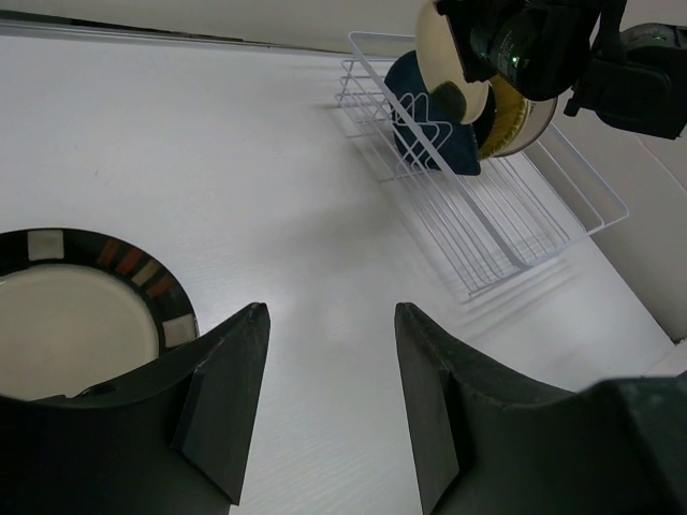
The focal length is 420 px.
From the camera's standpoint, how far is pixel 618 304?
0.701m

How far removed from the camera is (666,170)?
2.307 ft

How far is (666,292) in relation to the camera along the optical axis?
2.425ft

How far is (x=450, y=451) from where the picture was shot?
0.074 metres

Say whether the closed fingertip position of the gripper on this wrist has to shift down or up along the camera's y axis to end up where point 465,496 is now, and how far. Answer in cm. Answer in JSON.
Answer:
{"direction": "down", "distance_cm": 2.5}

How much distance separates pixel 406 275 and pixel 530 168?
45.7 cm

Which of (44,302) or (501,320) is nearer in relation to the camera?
(44,302)

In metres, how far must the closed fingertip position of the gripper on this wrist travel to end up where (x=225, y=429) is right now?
0.061

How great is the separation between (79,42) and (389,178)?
0.444 metres

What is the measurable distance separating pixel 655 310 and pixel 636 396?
35.74 inches

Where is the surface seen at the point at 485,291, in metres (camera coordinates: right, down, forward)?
(0.194, 0.038, 0.583)

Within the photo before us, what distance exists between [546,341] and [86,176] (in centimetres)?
60.2

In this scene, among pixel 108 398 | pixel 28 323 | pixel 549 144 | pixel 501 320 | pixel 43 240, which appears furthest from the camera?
pixel 549 144

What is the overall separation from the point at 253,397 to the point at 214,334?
29 millimetres

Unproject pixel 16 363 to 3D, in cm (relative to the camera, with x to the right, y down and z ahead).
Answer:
(-25.2, 7.6, 31.7)

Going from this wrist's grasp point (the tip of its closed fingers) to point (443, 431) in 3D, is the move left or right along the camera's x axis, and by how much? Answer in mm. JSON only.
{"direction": "right", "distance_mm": 24}

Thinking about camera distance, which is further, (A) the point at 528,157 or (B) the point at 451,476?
(A) the point at 528,157

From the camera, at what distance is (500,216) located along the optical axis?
698 millimetres

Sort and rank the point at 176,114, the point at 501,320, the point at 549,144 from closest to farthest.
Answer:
the point at 176,114 < the point at 501,320 < the point at 549,144

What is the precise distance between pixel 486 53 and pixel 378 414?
0.348m

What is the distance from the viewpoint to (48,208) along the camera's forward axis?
39.9cm

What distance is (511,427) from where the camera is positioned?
48mm

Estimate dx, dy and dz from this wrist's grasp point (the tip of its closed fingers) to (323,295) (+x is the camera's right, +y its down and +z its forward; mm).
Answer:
(-20, 20, 323)

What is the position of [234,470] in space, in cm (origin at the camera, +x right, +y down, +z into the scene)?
(-2.8, 5.2, 10.6)

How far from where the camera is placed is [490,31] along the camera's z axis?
344 millimetres

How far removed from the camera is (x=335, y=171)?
59.1cm
